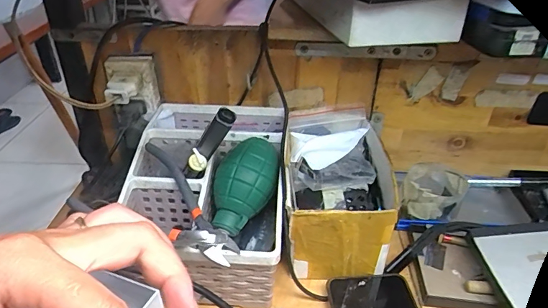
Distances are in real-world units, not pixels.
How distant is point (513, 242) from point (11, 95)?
7.693 ft

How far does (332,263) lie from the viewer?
0.38 m

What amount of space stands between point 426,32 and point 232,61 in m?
0.22

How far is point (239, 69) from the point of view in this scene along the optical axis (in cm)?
46.7

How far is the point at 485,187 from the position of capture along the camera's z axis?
1.620ft

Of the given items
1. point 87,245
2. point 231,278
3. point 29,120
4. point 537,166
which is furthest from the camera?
point 29,120

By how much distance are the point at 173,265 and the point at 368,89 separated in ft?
1.14

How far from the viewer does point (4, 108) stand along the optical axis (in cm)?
203.4

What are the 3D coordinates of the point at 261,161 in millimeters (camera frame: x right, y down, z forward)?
(-12, 7, 386)

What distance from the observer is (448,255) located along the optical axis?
0.42m

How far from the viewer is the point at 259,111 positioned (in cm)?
47.6

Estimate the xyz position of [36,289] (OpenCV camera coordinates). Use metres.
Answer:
(-0.093, 0.053, 0.159)

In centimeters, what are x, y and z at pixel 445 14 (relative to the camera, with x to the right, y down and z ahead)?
(13.5, -11.0, 31.8)

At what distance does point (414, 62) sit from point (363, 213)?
19.1 centimetres

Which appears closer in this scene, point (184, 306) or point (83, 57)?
point (184, 306)

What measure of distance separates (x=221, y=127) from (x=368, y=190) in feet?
0.56

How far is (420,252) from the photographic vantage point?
419mm

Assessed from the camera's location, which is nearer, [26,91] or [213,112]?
[213,112]

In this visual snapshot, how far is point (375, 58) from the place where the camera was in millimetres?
441

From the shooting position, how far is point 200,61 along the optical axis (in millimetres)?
463

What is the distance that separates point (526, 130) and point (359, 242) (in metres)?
0.26

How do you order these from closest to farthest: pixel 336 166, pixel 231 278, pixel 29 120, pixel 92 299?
pixel 92 299 → pixel 231 278 → pixel 336 166 → pixel 29 120

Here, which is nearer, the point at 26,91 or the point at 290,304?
the point at 290,304
